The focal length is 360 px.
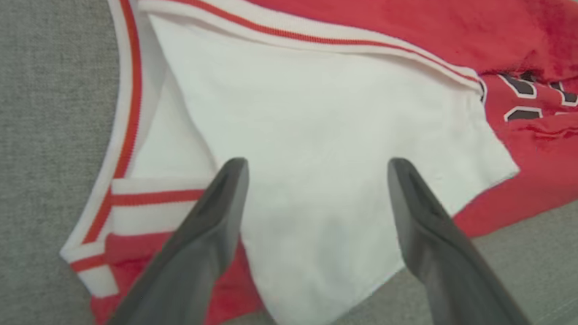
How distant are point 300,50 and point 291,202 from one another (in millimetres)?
67

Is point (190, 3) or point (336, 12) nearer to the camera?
point (190, 3)

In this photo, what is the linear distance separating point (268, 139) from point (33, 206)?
0.264 feet

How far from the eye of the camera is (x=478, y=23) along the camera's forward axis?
0.203 m

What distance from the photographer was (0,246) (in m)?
0.111

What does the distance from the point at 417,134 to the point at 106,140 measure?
0.130 m

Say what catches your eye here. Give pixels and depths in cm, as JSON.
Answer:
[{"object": "white panel", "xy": [309, 117], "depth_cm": 14.4}]

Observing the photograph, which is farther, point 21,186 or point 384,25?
point 384,25

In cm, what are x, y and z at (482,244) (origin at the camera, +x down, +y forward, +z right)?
(4.4, 18.8, 10.4)

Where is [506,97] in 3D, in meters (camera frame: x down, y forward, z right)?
(-0.040, 0.208, 0.132)

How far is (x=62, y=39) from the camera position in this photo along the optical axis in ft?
0.443

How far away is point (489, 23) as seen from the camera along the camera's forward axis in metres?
0.207

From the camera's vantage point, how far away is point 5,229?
11.2 cm

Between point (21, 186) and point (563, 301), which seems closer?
point (21, 186)

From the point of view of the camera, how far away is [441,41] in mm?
185

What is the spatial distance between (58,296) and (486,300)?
0.394ft

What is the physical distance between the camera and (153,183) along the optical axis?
0.112m

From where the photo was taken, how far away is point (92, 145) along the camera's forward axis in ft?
0.419
